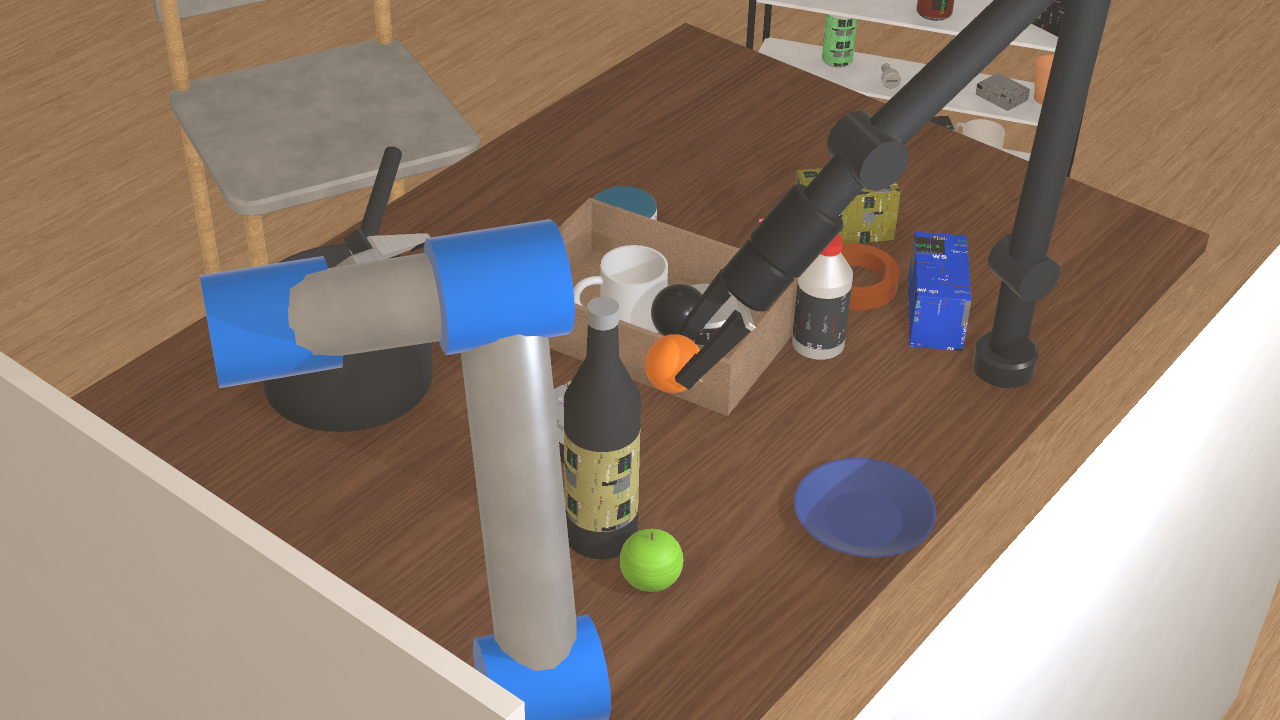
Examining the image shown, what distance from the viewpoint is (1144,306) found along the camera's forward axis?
2179 millimetres

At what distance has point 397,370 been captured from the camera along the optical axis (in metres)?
1.932

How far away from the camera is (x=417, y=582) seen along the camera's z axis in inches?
70.19

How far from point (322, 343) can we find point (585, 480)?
0.398 m

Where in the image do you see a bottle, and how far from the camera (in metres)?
[823,304], 2.018 metres

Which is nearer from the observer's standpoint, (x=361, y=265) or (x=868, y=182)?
(x=361, y=265)

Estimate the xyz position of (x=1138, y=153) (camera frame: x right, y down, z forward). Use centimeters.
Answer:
(109.0, -45.2, 384.4)

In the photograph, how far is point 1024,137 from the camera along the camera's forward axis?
388.5cm

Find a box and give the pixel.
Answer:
(939, 291)

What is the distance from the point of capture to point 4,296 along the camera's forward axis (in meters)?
3.371

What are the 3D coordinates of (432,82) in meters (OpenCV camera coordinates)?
(-0.369, -0.494, 3.126)

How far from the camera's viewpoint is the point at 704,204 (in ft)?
7.586

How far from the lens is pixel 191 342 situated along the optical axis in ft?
6.793

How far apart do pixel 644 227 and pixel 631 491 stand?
48.7 cm

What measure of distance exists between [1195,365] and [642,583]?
1.874 feet

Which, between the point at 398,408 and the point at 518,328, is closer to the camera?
the point at 518,328

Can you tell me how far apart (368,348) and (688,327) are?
462 millimetres

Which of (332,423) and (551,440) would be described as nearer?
(551,440)

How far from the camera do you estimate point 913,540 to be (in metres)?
1.818
